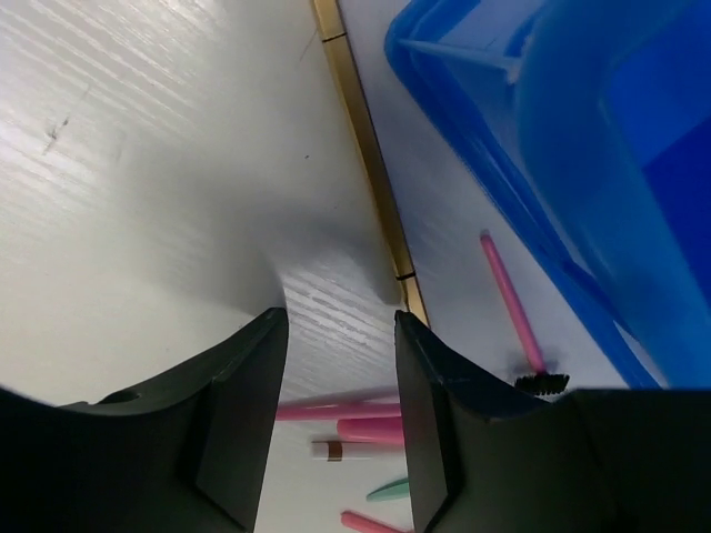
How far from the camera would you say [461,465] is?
2.35 inches

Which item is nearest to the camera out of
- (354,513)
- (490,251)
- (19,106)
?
(19,106)

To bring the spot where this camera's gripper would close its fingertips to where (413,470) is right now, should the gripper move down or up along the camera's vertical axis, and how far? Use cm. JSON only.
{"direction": "down", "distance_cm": 3.1}

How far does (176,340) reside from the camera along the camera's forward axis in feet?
0.489

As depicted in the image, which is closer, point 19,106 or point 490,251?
point 19,106

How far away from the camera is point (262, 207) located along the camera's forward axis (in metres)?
0.131

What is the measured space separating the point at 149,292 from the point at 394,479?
0.143m

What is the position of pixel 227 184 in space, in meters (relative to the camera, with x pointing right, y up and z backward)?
(-0.037, 0.025, -0.126)

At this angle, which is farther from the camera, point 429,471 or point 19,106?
point 19,106

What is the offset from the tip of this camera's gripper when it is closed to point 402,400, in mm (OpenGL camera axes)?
(20, -21, 24)

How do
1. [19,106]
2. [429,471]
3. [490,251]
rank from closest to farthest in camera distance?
[429,471] < [19,106] < [490,251]

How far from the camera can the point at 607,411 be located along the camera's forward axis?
3.2cm

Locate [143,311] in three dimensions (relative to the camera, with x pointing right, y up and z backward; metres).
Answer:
(-0.069, -0.013, -0.142)

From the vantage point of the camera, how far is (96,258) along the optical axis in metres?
0.130

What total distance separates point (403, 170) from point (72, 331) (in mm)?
118

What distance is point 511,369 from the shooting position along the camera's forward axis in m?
0.182

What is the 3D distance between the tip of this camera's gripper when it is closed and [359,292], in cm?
1.2

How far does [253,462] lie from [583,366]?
0.149 metres

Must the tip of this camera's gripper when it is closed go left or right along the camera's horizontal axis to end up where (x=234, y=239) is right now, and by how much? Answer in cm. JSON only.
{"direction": "left", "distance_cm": 3.1}

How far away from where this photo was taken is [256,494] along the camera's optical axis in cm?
11.1

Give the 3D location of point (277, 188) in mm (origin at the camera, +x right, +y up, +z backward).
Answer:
(-23, 24, -128)

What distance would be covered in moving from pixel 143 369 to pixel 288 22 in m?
0.121

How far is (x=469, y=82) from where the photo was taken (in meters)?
0.121

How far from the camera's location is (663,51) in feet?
0.405

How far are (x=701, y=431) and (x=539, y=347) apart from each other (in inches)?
6.16

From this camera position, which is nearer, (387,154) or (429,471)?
(429,471)
